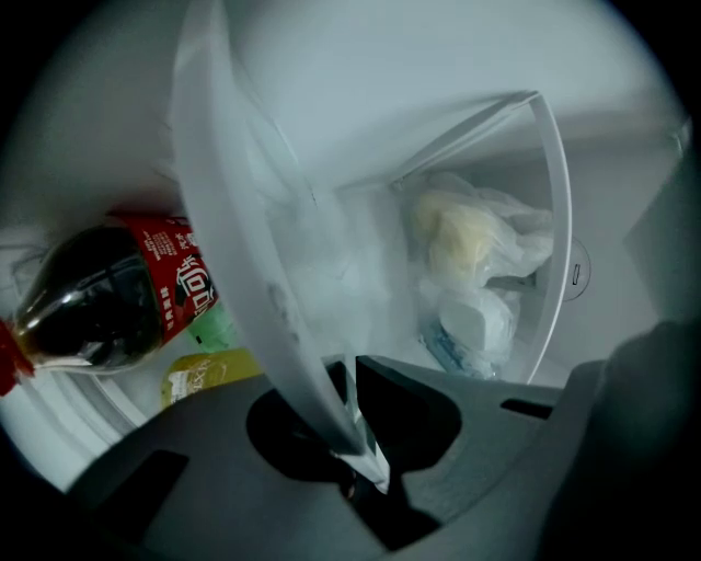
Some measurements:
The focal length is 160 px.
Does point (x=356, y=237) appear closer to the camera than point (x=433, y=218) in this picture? no
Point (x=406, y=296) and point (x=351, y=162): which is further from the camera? point (x=406, y=296)
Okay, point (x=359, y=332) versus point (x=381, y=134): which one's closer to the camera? point (x=381, y=134)
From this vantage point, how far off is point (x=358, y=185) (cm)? 29.2 cm
